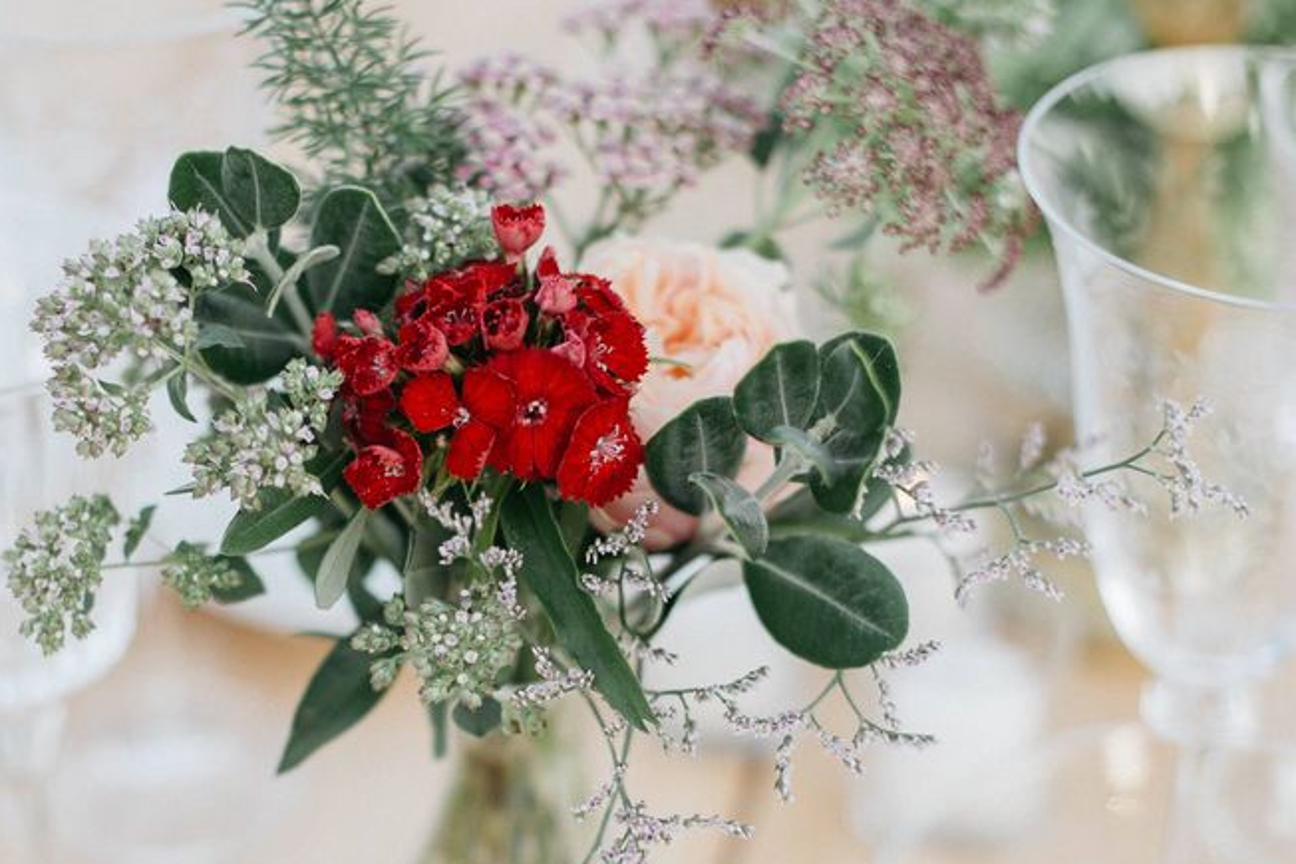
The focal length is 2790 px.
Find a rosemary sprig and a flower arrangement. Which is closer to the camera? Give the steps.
Rosemary sprig: at (330, 48), depth ≈ 51.4 cm
Flower arrangement: at (563, 360), depth ≈ 45.6 cm
Compare the depths: 45.6 < 51.4
Answer: flower arrangement
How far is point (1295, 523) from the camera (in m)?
0.55
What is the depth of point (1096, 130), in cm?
57.5
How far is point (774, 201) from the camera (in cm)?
56.2
